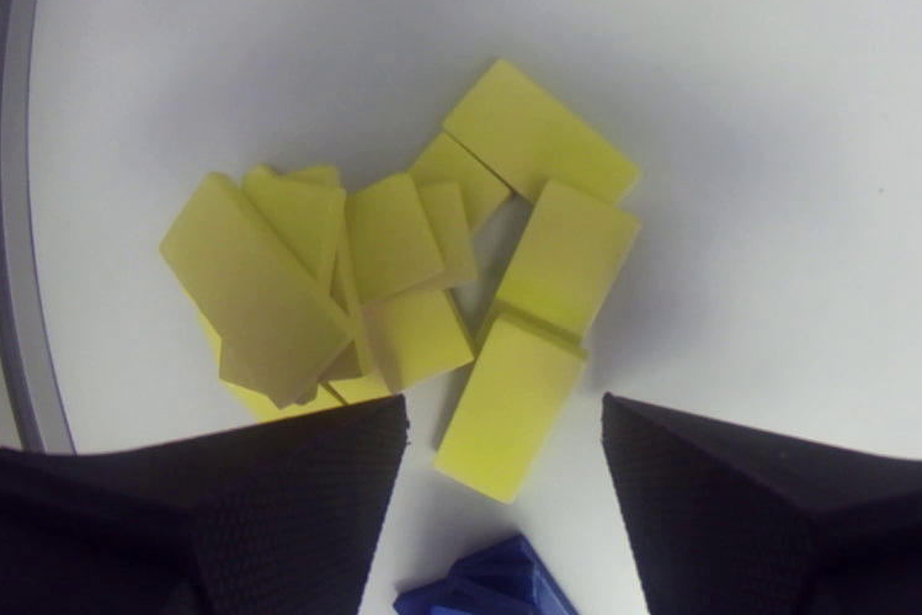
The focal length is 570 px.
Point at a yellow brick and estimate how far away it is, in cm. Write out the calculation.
Pixel: (518, 131)
Opposite edges: (471, 89), (600, 200)
Apparent size = sqrt((600 - 471)^2 + (200 - 89)^2) = 170 px
Actual size: about 3.8 cm
Distance from the camera = focal length * actual size / apparent size = 570 * 3.8 / 170 = 12.7 cm
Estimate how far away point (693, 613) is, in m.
0.079
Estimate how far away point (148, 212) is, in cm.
14.4
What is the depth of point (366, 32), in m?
0.133
